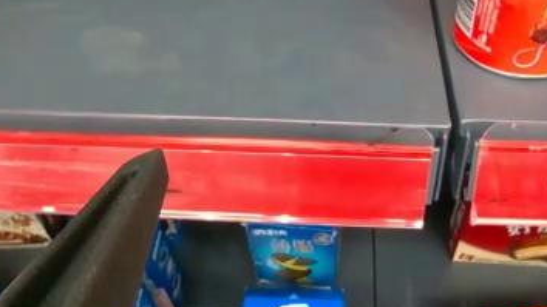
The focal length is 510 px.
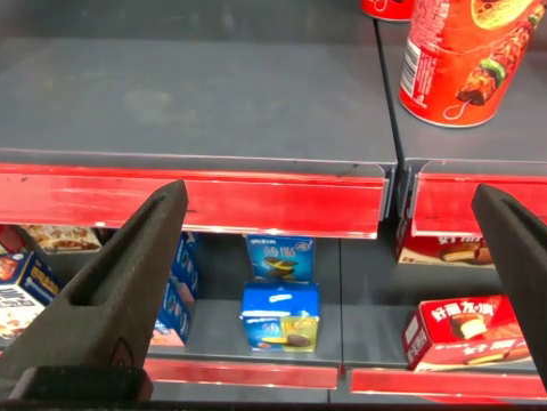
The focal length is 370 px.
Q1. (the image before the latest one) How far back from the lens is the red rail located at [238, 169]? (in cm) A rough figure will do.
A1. 23 centimeters

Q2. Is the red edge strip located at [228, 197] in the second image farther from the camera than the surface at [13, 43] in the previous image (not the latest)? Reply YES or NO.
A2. NO

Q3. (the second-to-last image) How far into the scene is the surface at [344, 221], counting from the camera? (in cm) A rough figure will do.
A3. 23 centimeters

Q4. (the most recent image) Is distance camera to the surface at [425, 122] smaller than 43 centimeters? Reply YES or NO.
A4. YES

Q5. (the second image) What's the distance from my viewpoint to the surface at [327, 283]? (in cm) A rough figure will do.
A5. 61 centimeters

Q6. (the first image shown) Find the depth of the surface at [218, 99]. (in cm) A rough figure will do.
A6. 24 centimeters

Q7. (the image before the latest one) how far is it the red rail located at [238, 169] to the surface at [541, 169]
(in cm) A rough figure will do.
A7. 13 centimeters

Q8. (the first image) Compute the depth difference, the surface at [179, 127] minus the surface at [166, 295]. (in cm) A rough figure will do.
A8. -32 centimeters

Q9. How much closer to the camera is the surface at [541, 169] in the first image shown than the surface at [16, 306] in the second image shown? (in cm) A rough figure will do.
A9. 32 centimeters

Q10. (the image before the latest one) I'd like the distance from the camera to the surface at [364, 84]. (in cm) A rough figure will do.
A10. 24 centimeters

